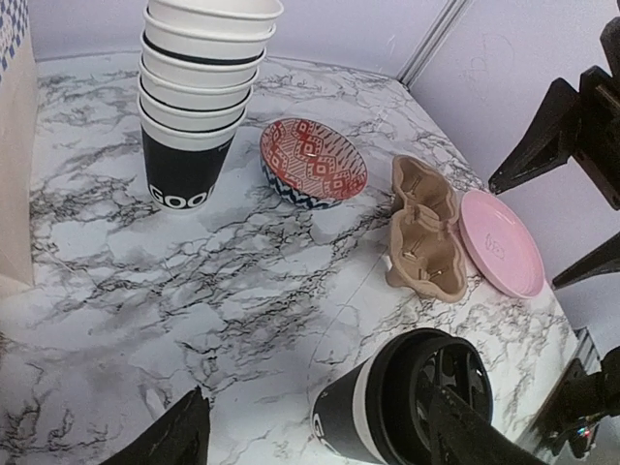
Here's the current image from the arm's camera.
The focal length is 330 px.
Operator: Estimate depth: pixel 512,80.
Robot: The z-distance from the camera to pixel 512,80 is 54.8 centimetres.
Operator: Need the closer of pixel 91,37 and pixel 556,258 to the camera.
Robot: Out of pixel 91,37 and pixel 556,258, closest to the camera is pixel 91,37.
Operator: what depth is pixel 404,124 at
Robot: From where the picture was taken, pixel 404,124 is about 57.7 centimetres away.
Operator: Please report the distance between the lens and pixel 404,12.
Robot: In this image, the depth of pixel 404,12 is roughly 58.1 centimetres.
